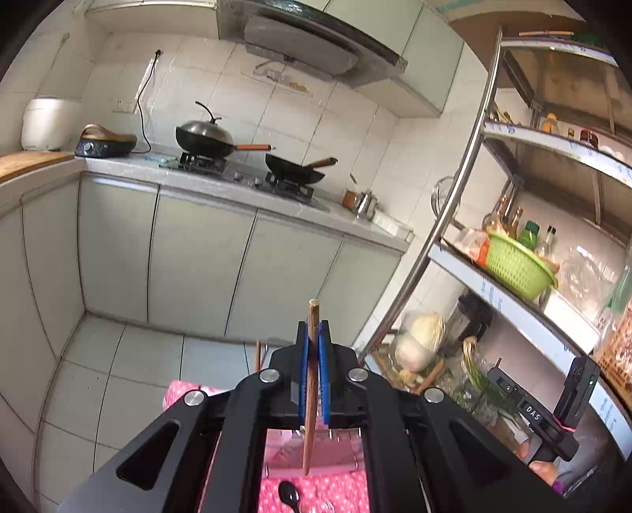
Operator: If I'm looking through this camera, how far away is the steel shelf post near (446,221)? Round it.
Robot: 0.58 m
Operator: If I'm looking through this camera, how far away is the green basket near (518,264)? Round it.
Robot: 0.36 m
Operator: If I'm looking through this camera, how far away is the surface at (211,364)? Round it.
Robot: 1.01 m
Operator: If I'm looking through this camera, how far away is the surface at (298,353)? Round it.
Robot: 0.09 m
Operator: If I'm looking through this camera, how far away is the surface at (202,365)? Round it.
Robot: 0.98 m
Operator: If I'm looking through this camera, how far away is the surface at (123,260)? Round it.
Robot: 0.78 m
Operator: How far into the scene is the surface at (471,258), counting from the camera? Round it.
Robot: 0.49 m
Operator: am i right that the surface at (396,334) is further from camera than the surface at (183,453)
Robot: yes
